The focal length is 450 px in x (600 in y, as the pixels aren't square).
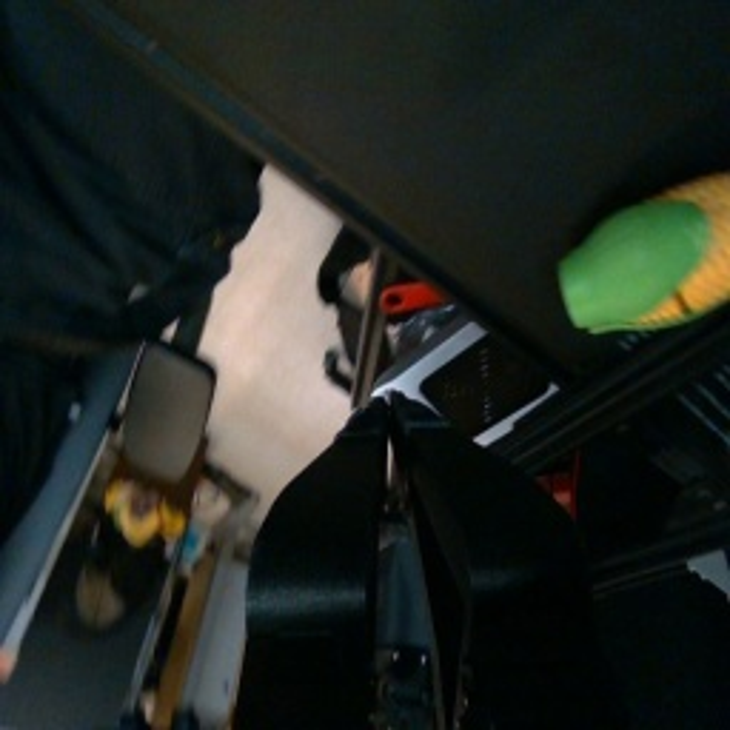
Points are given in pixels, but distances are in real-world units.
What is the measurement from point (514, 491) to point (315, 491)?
1.50 inches

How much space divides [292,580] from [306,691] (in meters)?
0.012

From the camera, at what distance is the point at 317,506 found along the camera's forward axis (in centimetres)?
8.3

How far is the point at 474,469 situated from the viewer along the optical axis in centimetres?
9.3

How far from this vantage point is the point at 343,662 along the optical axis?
68mm

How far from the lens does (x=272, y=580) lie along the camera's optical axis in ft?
0.231

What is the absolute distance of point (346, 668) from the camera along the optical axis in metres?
0.067

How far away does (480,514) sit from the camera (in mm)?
79

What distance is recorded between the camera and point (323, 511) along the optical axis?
0.268ft

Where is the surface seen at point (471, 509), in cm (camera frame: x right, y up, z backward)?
(1.9, -2.0, -8.0)

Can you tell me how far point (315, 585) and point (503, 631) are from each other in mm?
30

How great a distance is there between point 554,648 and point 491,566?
0.042ft

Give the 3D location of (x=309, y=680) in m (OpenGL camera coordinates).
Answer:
(-0.009, -0.035, -0.066)

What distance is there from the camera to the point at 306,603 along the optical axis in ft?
0.229

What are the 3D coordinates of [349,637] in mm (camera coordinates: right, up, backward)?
(-3, -32, -70)

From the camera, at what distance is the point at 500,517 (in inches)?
3.05
